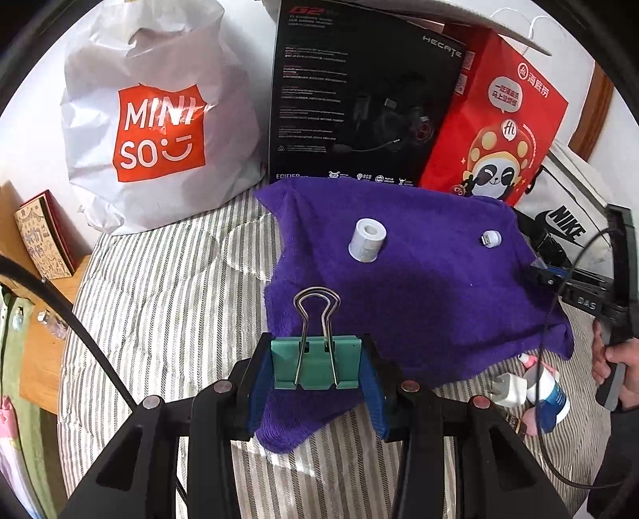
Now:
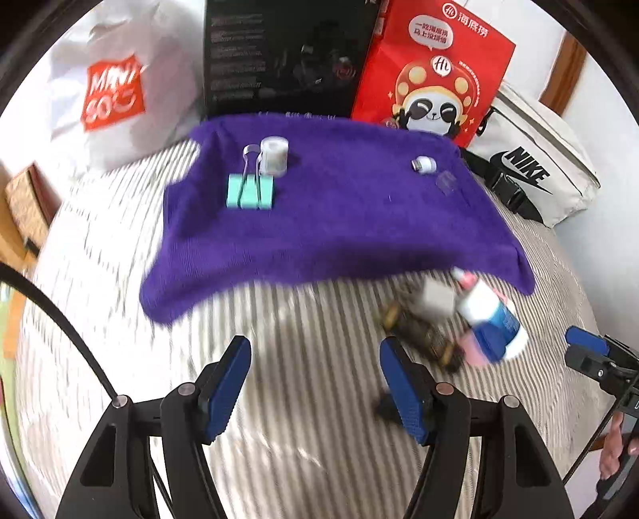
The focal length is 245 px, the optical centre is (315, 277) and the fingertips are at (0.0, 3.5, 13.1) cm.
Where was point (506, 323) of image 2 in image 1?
[558, 400]
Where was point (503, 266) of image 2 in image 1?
[554, 341]
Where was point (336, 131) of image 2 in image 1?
[415, 202]
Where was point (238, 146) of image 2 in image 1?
[319, 219]
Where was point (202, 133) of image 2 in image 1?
[274, 198]
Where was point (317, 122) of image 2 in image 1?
[397, 192]
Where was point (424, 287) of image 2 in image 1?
[508, 385]
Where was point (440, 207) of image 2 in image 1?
[505, 283]
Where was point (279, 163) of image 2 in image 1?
[376, 250]
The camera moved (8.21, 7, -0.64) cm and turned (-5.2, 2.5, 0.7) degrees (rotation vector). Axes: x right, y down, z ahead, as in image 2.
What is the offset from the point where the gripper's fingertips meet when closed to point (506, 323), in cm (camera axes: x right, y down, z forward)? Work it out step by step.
In image 1: (558, 400)
Lens distortion: too large to triangulate
Depth by eye ≈ 15.6 cm
Right of the camera ≈ 15.9 cm
Down from the camera ≈ 3.8 cm
From the fingertips = (right, down, depth) - fingertips = (15.9, 3.8, 15.6) - (0.0, 3.5, 13.1) = (15.9, 0.3, 2.5) cm
If I closed now, would that point be between the fingertips? no
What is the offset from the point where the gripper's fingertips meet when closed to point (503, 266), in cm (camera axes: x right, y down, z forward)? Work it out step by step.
In image 1: (554, 341)
Lens distortion: too large to triangulate
Depth by eye ≈ 21.0 cm
Right of the camera ≈ 20.6 cm
Down from the camera ≈ -1.1 cm
From the fingertips = (right, down, depth) - fingertips = (20.6, -1.1, 21.0) - (0.0, 3.5, 13.1) = (20.6, -4.6, 7.9) cm
If I closed now, would that point be between the fingertips? no
